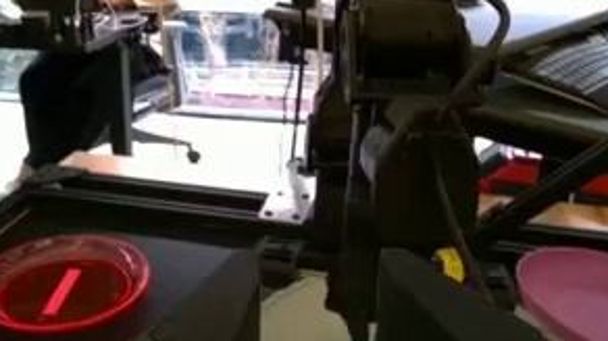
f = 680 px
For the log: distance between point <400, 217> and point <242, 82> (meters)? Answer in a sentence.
As the crow flies, point <400, 217> to point <242, 82> is 3.219 meters.
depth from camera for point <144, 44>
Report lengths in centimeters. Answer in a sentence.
In camera coordinates, point <144, 44> has a depth of 256.1 centimeters.
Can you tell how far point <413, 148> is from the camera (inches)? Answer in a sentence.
The estimated depth of point <413, 148> from the camera is 14.7 inches.
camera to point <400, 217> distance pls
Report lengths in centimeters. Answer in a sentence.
From the lens, point <400, 217> is about 37.7 centimeters away.
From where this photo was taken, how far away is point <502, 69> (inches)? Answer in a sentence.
Along the camera's viewing axis, point <502, 69> is 41.4 inches out.
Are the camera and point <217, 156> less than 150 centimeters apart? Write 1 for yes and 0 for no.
0
